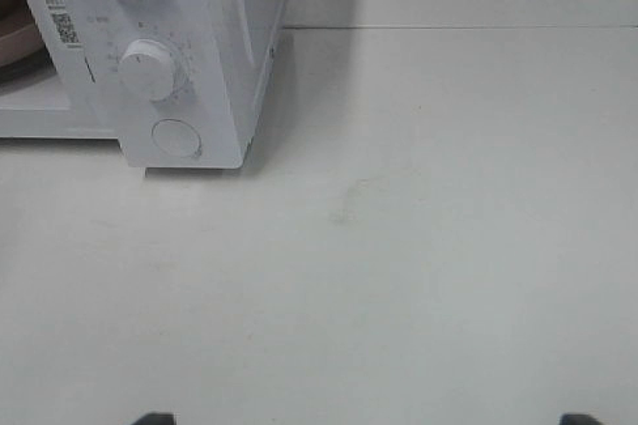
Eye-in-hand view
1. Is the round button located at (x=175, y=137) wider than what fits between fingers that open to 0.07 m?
No.
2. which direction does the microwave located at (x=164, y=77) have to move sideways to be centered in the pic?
right
